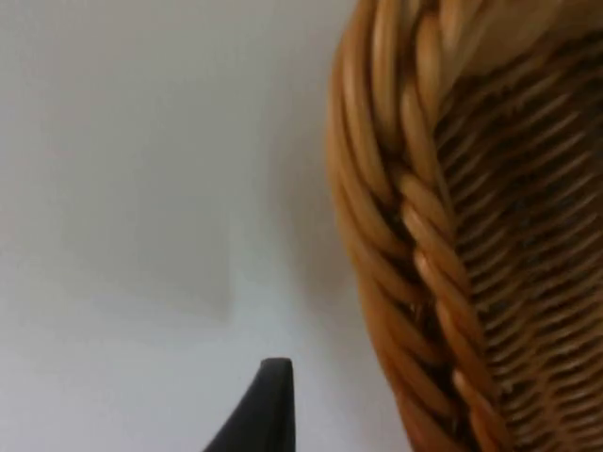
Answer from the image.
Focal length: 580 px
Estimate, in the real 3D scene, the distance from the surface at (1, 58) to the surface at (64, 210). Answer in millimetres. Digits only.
36
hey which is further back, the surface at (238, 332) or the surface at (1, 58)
surface at (238, 332)
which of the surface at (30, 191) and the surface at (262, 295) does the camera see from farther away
surface at (262, 295)
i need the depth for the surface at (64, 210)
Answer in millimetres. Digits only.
138
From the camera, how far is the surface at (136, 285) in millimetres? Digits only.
147
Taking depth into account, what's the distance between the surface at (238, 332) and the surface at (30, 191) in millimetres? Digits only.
63
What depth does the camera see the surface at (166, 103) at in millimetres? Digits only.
138
